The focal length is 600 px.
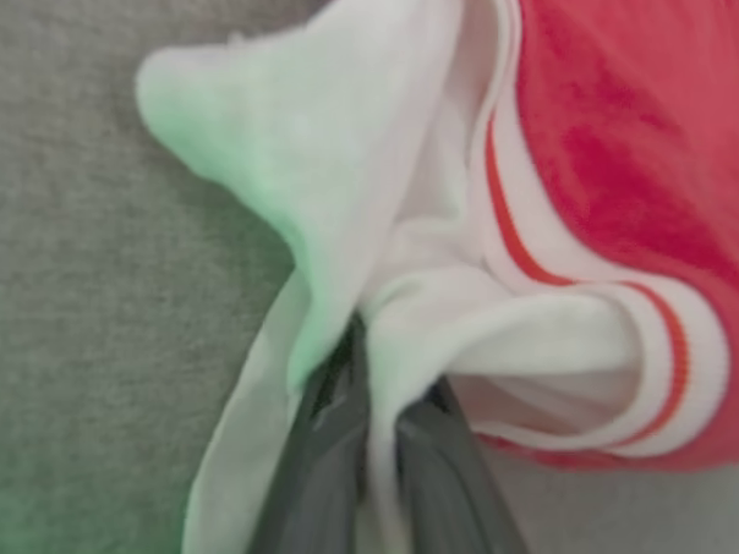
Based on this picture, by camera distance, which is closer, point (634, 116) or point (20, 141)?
point (20, 141)

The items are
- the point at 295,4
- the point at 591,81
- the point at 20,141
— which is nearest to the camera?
the point at 20,141

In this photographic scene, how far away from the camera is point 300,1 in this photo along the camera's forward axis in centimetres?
9.6

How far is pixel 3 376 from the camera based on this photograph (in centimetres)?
6.9

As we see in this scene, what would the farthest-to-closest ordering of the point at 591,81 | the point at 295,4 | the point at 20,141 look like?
the point at 591,81
the point at 295,4
the point at 20,141

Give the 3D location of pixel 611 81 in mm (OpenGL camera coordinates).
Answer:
(54, 44, -132)

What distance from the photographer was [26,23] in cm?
7.2

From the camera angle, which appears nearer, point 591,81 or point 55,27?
point 55,27

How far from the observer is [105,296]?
7.6cm

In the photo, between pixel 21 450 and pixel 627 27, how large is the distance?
16.0cm

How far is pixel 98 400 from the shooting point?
7.6 cm

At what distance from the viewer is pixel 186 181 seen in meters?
0.083

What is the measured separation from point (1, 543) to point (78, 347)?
0.023 meters

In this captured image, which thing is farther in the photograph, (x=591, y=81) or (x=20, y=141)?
(x=591, y=81)

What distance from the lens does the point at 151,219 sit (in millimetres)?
80

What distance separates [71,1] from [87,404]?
5.1 centimetres

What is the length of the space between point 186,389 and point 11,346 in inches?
0.86

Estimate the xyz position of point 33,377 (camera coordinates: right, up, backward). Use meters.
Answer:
(-0.039, -0.012, -0.071)

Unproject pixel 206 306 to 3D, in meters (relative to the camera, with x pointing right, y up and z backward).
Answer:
(-0.022, -0.004, -0.084)

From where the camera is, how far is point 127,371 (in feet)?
0.255

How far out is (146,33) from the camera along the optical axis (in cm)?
8.0

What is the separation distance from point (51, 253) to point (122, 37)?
0.099ft
